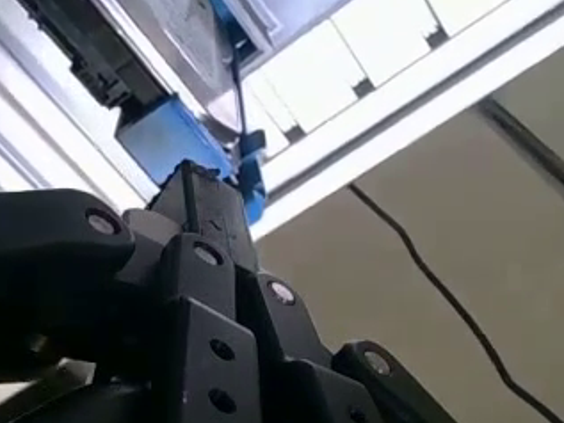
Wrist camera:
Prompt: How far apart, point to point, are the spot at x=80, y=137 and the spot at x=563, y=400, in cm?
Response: Approx. 157cm.

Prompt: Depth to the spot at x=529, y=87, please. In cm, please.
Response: Approx. 127cm.

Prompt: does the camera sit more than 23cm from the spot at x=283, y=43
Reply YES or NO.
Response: YES.

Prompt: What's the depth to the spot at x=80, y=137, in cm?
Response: Approx. 34cm.

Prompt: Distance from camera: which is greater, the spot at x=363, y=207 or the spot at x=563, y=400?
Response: The spot at x=563, y=400.

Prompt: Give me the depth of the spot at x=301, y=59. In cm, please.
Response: Approx. 34cm.

